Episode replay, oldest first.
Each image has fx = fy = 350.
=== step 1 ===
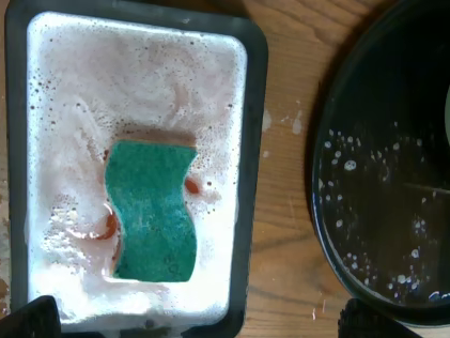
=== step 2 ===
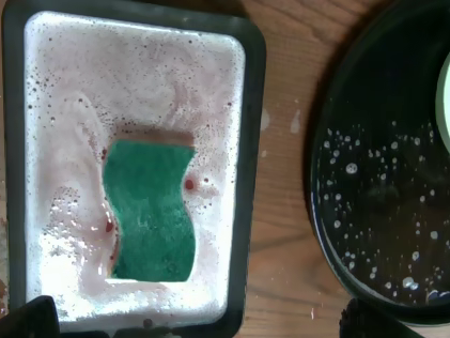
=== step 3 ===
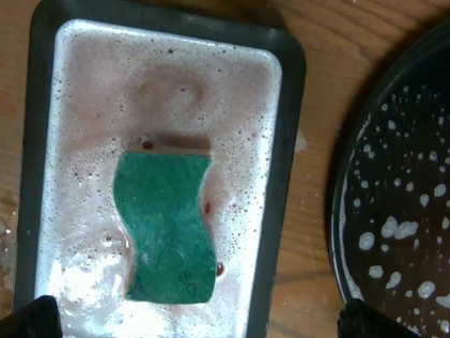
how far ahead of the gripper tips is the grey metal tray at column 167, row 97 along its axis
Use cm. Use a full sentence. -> Projected onto the approach axis, the distance from the fingertips to the grey metal tray at column 167, row 97 comes to 20.1 centimetres.
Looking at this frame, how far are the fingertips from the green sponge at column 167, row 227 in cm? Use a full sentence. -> The distance separating the green sponge at column 167, row 227 from the fingertips is 16.4 centimetres.
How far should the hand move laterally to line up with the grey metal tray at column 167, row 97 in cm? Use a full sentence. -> For the fingers to line up with the grey metal tray at column 167, row 97, the hand should shift 2.6 centimetres to the left.
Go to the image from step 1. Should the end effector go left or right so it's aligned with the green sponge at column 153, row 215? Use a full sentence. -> Relative to the end effector, the green sponge at column 153, row 215 falls on the left.
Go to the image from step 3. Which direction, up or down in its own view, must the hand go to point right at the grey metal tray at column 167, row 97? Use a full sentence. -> For the jaws to point directly at the grey metal tray at column 167, row 97, the camera frame direction is up.
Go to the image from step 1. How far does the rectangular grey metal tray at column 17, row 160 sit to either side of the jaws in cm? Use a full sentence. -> Relative to the jaws, the side-to-side position of the rectangular grey metal tray at column 17, row 160 is 13.5 centimetres to the left.
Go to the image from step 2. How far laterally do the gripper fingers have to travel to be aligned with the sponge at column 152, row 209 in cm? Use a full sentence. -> The left-right offset of the sponge at column 152, row 209 with respect to the end effector is 3.8 centimetres to the left.
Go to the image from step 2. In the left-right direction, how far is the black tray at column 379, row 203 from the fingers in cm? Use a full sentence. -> Compared with the fingertips, the black tray at column 379, row 203 sits off to the side by 18.5 centimetres to the right.
